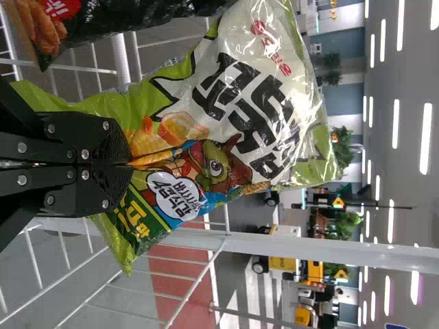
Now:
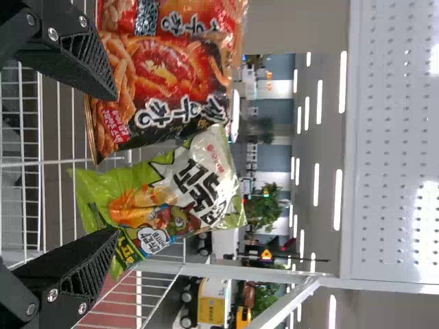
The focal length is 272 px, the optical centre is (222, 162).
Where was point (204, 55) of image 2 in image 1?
out of view
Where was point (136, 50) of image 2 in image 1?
out of view
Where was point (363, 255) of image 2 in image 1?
out of view
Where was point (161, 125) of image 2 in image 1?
out of view
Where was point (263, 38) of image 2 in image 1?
out of view
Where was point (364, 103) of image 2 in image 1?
out of view
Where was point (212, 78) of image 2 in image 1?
out of view
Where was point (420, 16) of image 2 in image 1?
out of view
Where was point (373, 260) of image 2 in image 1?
out of view
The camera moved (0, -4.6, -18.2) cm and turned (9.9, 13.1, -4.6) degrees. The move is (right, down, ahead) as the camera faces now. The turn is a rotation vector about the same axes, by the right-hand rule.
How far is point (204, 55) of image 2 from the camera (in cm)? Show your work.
In image 1: out of view, so can't triangulate
Estimated depth ~ 34.7 cm
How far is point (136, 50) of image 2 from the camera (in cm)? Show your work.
In image 1: out of view, so can't triangulate
Estimated depth ~ 33.2 cm
